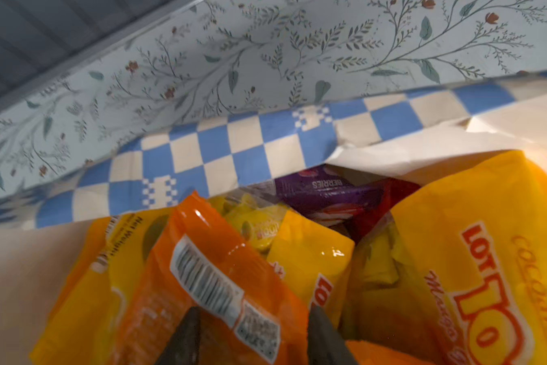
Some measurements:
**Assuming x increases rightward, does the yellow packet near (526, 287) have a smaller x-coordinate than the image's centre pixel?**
No

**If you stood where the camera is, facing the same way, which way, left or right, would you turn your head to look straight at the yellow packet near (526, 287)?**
Right

